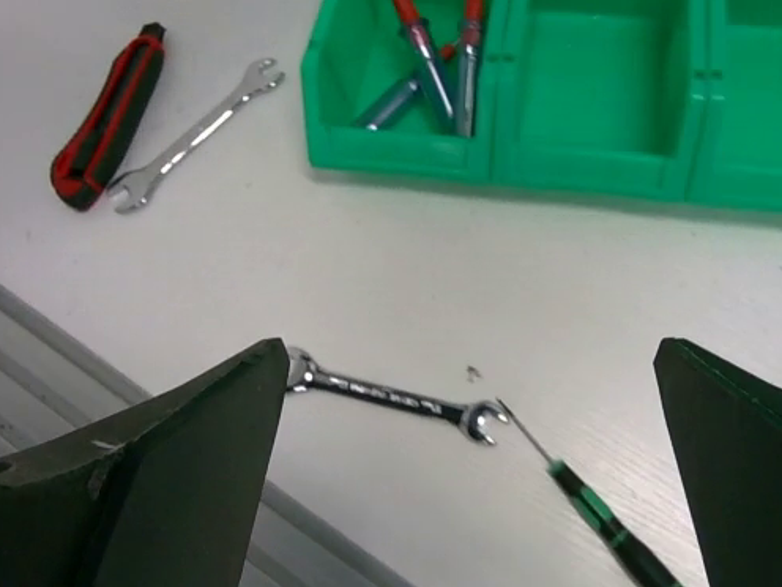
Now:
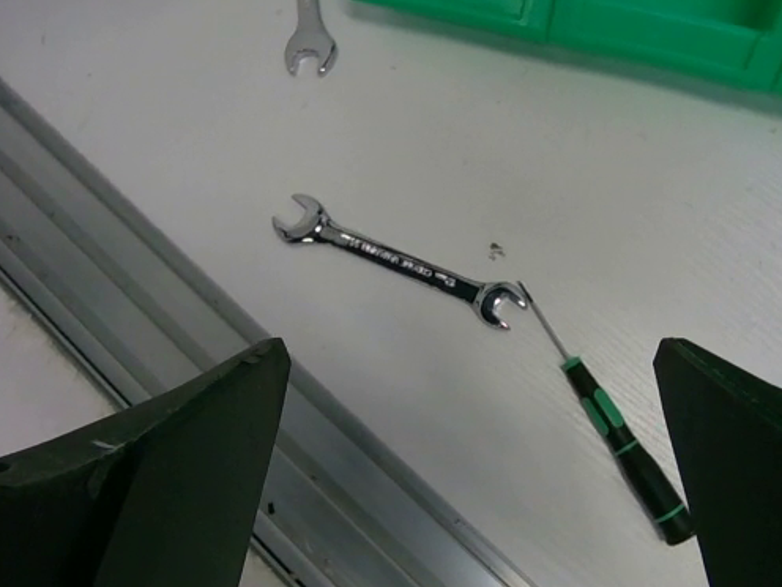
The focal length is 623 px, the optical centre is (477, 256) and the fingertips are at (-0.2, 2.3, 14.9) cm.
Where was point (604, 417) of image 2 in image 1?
[594, 512]
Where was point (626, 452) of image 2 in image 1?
[620, 542]
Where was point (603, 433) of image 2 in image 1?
[595, 527]
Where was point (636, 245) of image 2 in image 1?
[595, 350]
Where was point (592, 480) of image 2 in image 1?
[592, 575]
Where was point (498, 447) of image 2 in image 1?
[502, 557]
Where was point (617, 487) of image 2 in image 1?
[617, 578]
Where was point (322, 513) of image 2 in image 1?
out of view
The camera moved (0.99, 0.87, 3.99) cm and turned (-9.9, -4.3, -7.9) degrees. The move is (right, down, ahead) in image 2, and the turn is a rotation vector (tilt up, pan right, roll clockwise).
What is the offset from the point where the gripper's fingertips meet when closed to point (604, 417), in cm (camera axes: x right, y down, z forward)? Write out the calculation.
Same point in image 1: (594, 512)
Lens distortion: small
Without the rotation = (594, 512) rotated by (9.9, 4.3, 7.9) degrees = (607, 412)
Parallax in y = 412 - 417 = -5 px, too small to triangulate
Depth by eye: about 30.2 cm
Right of the camera = (x - centre x) * depth / focal length = (604 - 477) * 30.2 / 623 = 6.2 cm
Down from the camera = (y - centre y) * depth / focal length = (417 - 256) * 30.2 / 623 = 7.8 cm
Offset = (right, down, depth) - fingertips = (6.2, 7.8, 30.2) - (-0.2, 2.3, 14.9) = (6.4, 5.5, 15.3) cm
Between the fingers? no
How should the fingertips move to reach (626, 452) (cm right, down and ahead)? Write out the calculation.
Same point in image 1: (620, 542)
Lens distortion: small
Without the rotation = (620, 542) rotated by (9.9, 4.3, 7.9) degrees = (627, 443)
Parallax in y = 443 - 452 = -9 px, too small to triangulate
Depth by eye: about 29.7 cm
Right of the camera = (x - centre x) * depth / focal length = (626 - 477) * 29.7 / 623 = 7.1 cm
Down from the camera = (y - centre y) * depth / focal length = (452 - 256) * 29.7 / 623 = 9.3 cm
Offset = (right, down, depth) - fingertips = (7.1, 9.3, 29.7) - (-0.2, 2.3, 14.9) = (7.3, 7.0, 14.8) cm
Between the fingers? no
